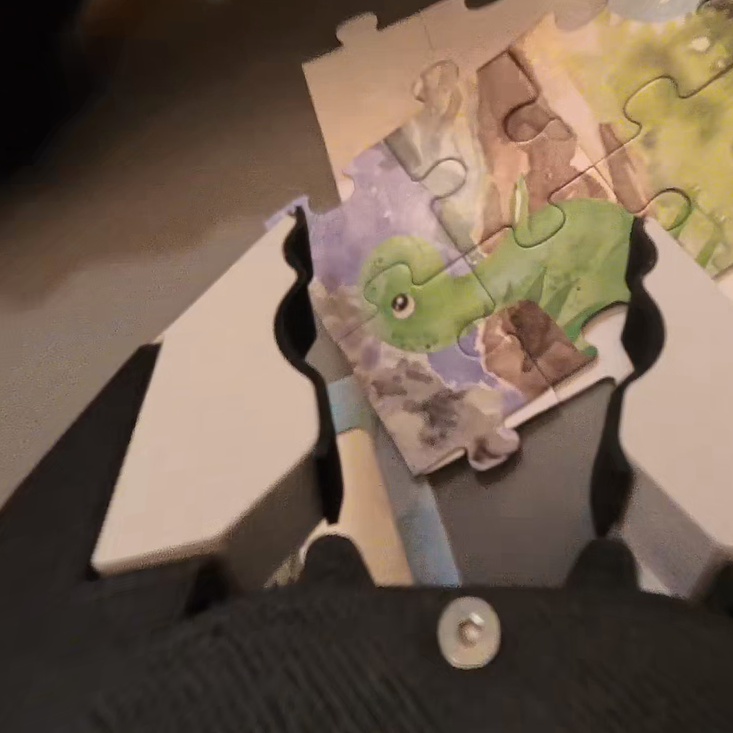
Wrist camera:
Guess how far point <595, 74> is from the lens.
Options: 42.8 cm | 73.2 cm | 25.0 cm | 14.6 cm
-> 14.6 cm
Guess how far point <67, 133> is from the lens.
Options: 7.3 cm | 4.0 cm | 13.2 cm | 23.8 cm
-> 23.8 cm
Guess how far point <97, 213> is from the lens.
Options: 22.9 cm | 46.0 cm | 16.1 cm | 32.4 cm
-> 22.9 cm
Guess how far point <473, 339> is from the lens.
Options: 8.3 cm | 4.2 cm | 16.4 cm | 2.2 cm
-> 16.4 cm
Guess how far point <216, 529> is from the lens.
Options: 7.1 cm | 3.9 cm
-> 7.1 cm
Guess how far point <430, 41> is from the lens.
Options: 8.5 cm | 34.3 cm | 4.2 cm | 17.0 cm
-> 17.0 cm
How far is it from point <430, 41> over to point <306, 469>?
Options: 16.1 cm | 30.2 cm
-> 16.1 cm
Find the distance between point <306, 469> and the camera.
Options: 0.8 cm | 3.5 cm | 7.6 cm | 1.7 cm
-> 7.6 cm
